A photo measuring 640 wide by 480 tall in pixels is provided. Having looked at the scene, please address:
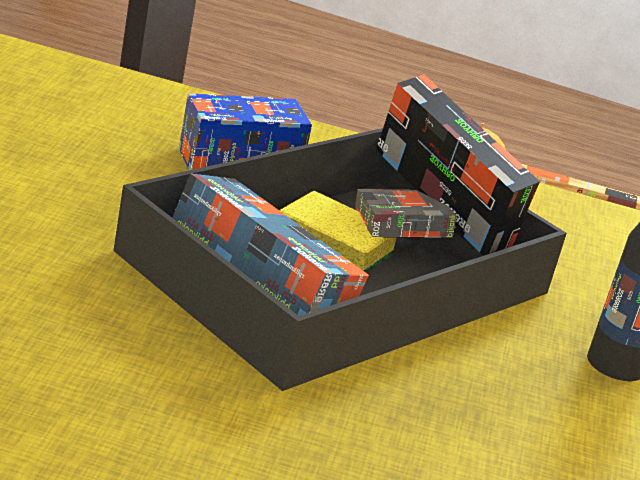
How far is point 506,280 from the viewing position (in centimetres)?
145.2

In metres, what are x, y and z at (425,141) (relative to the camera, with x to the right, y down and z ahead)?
(0.111, -0.104, 1.512)

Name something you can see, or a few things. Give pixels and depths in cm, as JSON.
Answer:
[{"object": "box", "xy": [404, 214], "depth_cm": 148.0}]

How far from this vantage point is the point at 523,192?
144.2 cm

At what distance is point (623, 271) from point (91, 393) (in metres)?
0.52

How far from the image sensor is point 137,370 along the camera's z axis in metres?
1.26

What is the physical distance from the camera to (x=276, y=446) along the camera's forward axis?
120.4cm

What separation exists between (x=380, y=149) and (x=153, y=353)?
0.41 meters

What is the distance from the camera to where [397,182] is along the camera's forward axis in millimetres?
1646

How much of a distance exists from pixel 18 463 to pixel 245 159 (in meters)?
0.48

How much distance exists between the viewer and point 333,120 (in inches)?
143.00

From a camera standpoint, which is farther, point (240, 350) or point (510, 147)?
point (510, 147)

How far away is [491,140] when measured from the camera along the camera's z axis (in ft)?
4.86

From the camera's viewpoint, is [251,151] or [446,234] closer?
[446,234]

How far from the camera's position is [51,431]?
3.816ft

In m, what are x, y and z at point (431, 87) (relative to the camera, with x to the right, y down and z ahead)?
(0.119, -0.162, 1.526)

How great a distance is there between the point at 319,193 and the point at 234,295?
0.915 feet

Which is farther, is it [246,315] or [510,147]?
[510,147]
